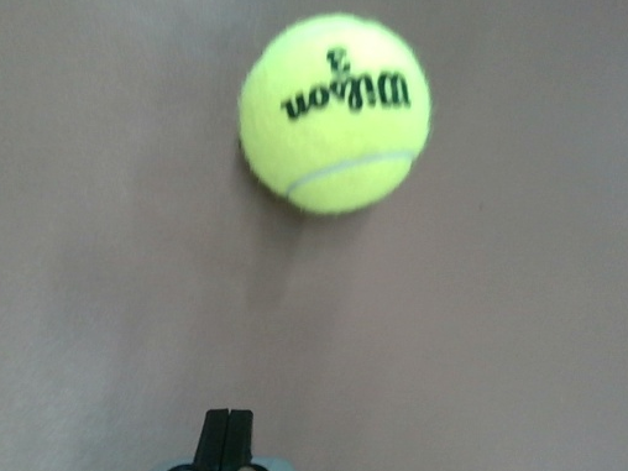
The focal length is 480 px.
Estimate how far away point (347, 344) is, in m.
0.23
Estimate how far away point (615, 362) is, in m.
0.26
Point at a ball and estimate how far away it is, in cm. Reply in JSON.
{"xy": [336, 103], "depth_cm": 14.5}
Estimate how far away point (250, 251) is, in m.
0.21
